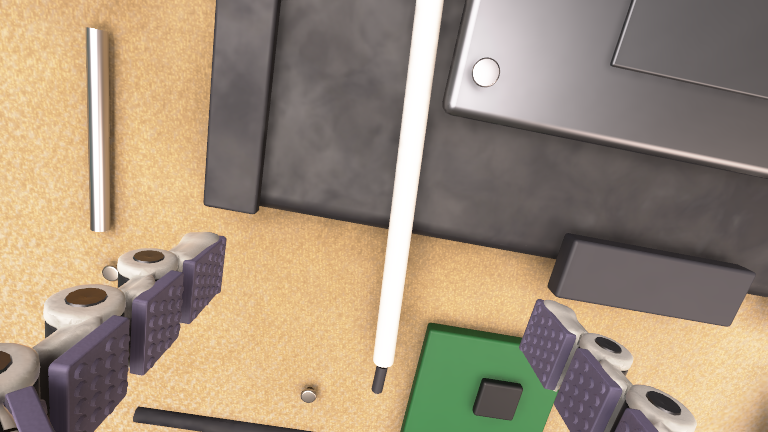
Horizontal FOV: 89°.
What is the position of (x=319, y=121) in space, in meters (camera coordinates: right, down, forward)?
(-0.047, -0.069, 0.285)

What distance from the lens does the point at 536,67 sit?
0.256 m

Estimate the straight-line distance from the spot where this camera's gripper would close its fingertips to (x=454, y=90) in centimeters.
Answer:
16.8

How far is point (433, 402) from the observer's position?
0.381 m

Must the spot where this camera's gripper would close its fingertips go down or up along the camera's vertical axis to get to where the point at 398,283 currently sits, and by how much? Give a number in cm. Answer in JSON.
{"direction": "down", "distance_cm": 2.3}

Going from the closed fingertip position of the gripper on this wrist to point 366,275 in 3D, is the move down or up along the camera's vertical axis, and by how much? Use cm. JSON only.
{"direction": "down", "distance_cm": 2.5}

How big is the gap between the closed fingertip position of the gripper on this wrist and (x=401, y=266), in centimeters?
15.5

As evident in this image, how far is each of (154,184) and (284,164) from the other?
5.00 inches

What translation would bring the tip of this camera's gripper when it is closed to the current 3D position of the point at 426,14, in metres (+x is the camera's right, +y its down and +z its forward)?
(0.029, -0.159, 0.103)

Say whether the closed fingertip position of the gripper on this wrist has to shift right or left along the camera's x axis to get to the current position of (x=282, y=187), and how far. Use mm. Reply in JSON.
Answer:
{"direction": "left", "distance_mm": 77}

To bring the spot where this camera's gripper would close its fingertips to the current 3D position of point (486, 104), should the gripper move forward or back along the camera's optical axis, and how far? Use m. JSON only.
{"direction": "forward", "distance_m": 0.116}

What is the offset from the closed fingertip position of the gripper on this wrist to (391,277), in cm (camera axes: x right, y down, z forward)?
(0.7, 1.9, 15.6)

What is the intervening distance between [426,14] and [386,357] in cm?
25.9

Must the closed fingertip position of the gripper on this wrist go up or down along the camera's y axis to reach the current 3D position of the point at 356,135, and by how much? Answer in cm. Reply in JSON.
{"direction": "up", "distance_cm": 8.9}

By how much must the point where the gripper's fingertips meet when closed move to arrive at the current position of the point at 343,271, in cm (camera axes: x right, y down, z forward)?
(-3.6, 2.2, 21.0)

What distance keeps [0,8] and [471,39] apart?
34.9 cm

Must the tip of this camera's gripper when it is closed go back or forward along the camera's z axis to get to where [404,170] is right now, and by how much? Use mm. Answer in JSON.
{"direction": "forward", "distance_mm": 132}

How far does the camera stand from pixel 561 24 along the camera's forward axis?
249 mm

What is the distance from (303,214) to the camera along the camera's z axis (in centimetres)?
34.1

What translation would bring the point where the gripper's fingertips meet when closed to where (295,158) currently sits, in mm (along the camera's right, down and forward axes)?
(-65, -73, 146)
